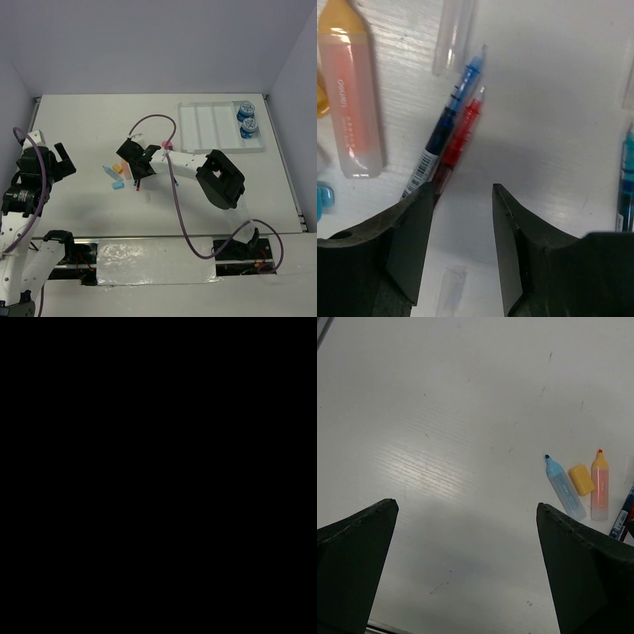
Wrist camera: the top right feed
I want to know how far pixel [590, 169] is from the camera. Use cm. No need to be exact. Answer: Approximately 17 cm.
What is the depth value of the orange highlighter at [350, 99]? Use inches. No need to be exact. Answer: Approximately 5 in.
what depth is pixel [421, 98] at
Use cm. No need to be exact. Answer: Approximately 15 cm.
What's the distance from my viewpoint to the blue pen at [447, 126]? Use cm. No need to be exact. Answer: Approximately 15 cm.
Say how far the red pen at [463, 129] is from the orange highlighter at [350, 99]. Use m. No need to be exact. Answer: Approximately 0.06 m.
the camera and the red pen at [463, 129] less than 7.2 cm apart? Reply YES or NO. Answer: NO.
